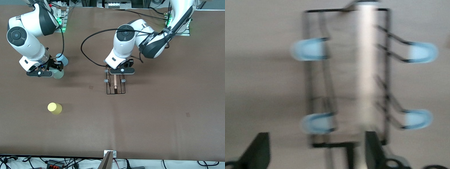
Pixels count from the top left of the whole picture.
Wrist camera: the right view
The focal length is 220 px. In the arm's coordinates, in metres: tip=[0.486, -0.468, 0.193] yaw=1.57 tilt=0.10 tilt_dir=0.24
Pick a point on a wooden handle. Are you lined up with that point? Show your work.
Wooden handle: pixel (366, 59)
Where the gripper would land: (319, 111)
Gap right in the image ≈ 0.038 m
Gap up in the image ≈ 0.057 m
Image right, in the arm's axes = (cos(yaw), sin(yaw)) = (cos(1.57), sin(1.57)) = (0.001, 1.000)
Image up, in the arm's axes = (-sin(yaw), cos(yaw)) = (-1.000, 0.001)
Move = gap right × image right + gap up × image up = 0.038 × (0.001, 1.000) + 0.057 × (-1.000, 0.001) = (-0.057, 0.038) m
Target = tip + move = (0.486, -0.468) + (-0.057, 0.038) = (0.429, -0.430) m
Distance to move = √((-0.057)² + 0.038²) = 0.069 m
Lined up (within 0.02 m)? 0.069 ≥ 0.02, so no
